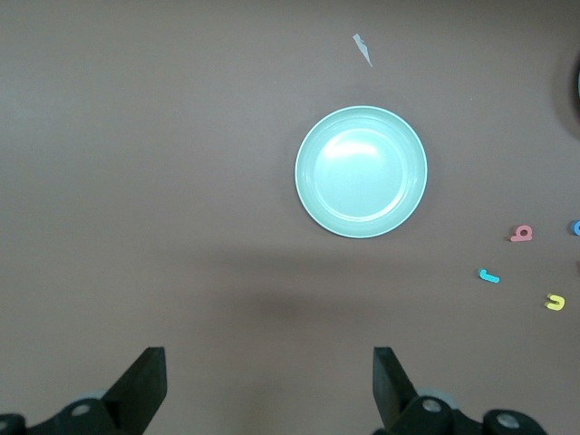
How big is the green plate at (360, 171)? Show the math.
True size ≈ 19.9 cm
Opposite edges: (313, 219), (408, 124)
Apparent size = √((408 − 313)² + (219 − 124)²) = 134 px
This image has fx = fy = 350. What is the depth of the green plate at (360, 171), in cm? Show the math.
Distance = focal length × true size ÷ apparent size = 350 × 19.9 ÷ 134 = 52.0 cm
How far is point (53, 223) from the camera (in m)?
0.58
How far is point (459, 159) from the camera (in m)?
0.54
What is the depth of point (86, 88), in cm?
55.5
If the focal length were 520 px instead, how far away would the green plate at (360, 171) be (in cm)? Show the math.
Distance = focal length × true size ÷ apparent size = 520 × 19.9 ÷ 134 = 77.2 cm
